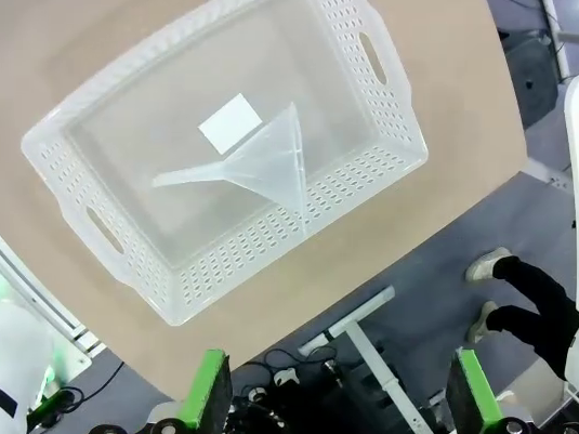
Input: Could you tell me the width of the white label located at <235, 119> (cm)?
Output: I'd say 5.1 cm.
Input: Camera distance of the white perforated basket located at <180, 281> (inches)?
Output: Maybe 14.8 in.
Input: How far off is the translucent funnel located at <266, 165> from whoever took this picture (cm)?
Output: I'd say 36.4 cm.
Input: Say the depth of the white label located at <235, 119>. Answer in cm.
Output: That's 34.9 cm.
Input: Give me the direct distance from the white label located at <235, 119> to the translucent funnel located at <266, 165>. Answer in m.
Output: About 0.053 m, straight-line.
